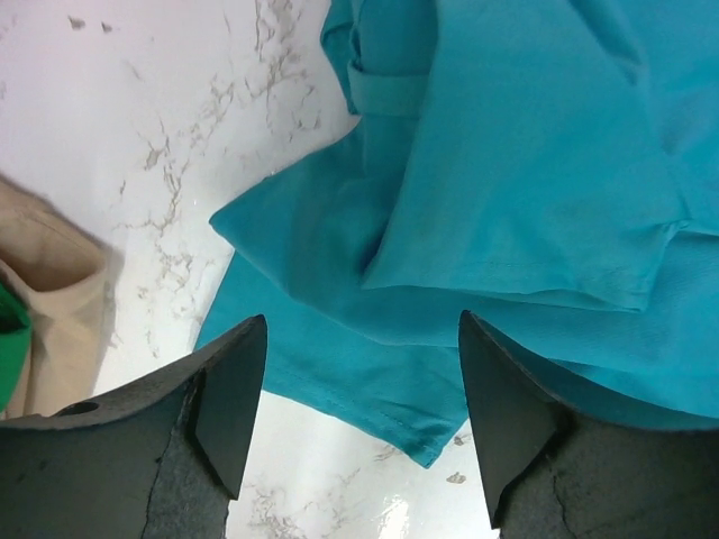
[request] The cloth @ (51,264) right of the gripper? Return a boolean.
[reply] false
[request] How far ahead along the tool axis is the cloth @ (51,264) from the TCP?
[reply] Approximately 61 mm.
